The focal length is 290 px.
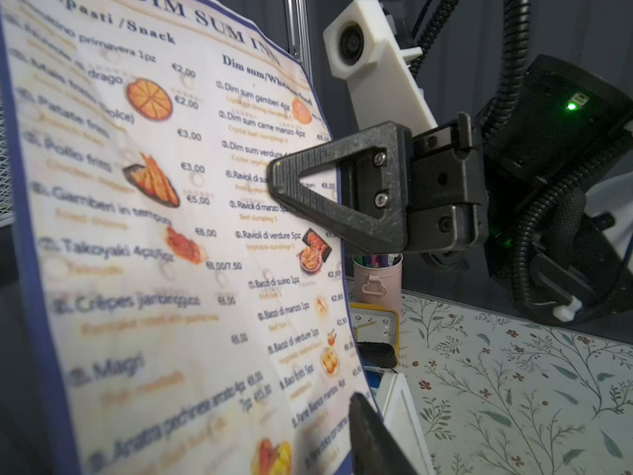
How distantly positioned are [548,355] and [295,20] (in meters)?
0.73

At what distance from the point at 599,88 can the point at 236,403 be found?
9.21 inches

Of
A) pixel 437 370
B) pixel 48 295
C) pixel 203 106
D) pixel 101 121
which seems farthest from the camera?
pixel 437 370

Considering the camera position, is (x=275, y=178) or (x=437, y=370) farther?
(x=437, y=370)

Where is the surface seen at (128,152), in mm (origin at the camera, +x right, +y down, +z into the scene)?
(-59, -25, 86)

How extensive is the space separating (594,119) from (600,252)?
0.08 metres

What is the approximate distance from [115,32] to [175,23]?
2.7 centimetres

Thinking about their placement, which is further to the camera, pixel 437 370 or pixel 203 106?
pixel 437 370

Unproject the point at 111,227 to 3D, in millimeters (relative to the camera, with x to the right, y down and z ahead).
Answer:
(-53, -2, 70)

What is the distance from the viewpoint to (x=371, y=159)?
0.524 feet

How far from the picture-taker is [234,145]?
0.12 meters

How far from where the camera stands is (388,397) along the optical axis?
0.689ft

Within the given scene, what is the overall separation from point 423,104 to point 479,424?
410 mm

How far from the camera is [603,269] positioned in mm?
207

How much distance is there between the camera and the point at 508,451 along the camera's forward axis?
380mm

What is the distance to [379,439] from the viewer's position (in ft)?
0.24

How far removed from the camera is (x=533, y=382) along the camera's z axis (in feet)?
1.52

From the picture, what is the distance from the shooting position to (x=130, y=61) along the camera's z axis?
0.321ft

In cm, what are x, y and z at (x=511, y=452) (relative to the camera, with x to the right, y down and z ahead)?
(23.2, 24.3, 37.9)

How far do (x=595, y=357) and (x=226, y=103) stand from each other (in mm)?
628

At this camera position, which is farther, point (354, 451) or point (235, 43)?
point (235, 43)

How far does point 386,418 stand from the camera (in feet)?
0.65

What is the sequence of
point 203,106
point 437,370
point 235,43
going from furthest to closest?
point 437,370, point 235,43, point 203,106
